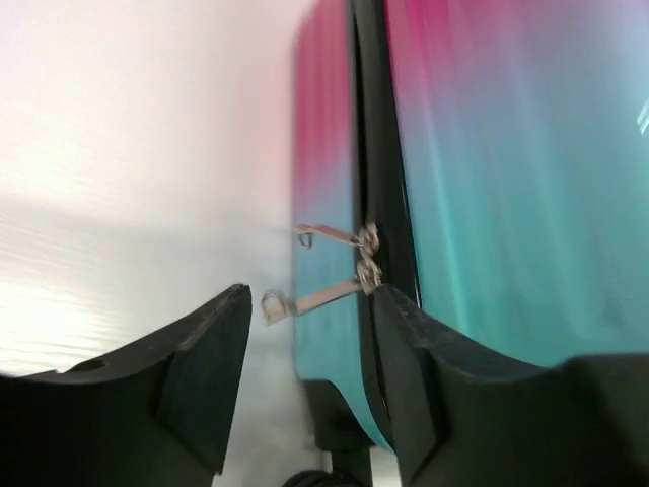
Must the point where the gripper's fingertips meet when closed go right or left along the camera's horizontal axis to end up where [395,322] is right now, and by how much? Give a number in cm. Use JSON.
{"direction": "right", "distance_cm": 2.5}

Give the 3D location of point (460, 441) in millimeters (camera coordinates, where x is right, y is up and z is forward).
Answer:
(21, -30, 62)

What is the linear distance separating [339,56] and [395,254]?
0.510 feet

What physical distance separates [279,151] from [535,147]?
229mm

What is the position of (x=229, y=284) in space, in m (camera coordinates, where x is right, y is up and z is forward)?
(-0.068, -0.025, 0.278)

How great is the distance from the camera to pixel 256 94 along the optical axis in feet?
1.117

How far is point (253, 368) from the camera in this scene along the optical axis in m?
0.267

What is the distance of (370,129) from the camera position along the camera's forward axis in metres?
0.211

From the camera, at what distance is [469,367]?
0.239 feet

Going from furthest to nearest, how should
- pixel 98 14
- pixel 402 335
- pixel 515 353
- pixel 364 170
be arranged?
pixel 98 14 → pixel 364 170 → pixel 515 353 → pixel 402 335

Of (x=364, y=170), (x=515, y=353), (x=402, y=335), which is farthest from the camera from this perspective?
(x=364, y=170)

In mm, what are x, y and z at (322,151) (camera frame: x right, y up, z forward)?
(-3, 65, 264)

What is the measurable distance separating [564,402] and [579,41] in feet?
0.490

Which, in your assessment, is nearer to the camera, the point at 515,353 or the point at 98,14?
the point at 515,353

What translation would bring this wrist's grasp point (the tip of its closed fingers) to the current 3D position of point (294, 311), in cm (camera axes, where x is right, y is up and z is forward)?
(-1.7, -2.8, 13.0)

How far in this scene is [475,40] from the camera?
17.2cm

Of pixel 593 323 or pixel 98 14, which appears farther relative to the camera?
pixel 98 14

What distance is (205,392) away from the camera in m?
0.100

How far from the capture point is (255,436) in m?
0.255

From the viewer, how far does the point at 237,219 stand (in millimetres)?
296

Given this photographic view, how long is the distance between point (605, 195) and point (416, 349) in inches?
3.48

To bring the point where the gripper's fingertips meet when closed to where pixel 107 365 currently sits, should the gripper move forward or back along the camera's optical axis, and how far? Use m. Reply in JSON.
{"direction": "back", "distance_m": 0.074}

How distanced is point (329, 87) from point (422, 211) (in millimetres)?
143

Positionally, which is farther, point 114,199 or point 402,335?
point 114,199

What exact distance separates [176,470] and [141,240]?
0.201 m

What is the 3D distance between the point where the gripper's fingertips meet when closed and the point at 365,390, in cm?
6.4

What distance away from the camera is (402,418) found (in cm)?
10.7
